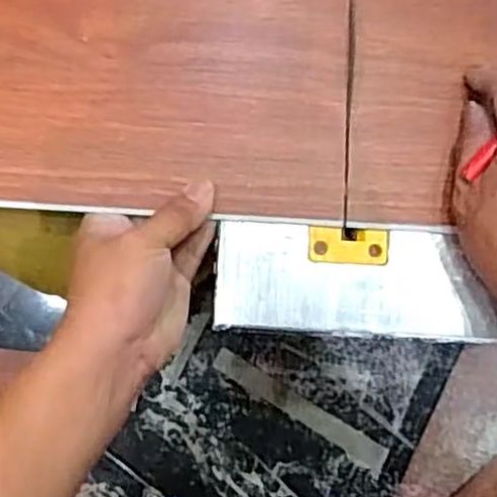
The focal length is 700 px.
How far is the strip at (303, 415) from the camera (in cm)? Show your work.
Opposite edges: (214, 356), (384, 465)
Physical size ≈ 19.7 cm
Size in the image = √((384 − 214)² + (465 − 356)²) = 202 px
Depth = focal length × physical size ÷ size in the image = 700 × 19.7 ÷ 202 = 68.3 cm
